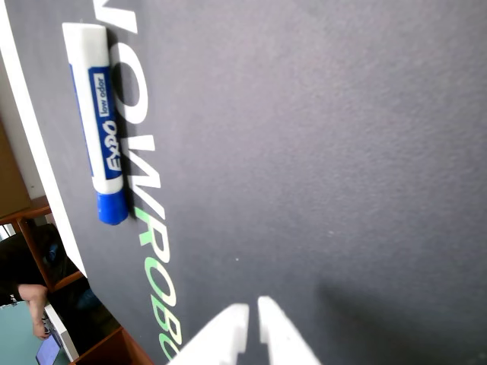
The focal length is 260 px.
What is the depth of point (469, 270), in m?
0.062
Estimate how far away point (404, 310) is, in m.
0.077
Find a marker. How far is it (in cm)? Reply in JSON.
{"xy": [99, 125], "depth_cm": 14.3}
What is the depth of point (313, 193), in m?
0.084
